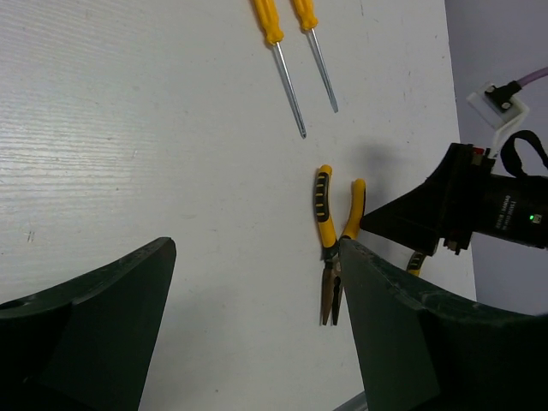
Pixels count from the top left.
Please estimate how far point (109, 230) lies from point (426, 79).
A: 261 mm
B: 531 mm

B

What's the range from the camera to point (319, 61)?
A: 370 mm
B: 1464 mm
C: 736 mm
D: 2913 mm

A

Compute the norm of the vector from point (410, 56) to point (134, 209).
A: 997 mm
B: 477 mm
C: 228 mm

B

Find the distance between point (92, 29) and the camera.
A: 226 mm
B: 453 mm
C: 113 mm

A

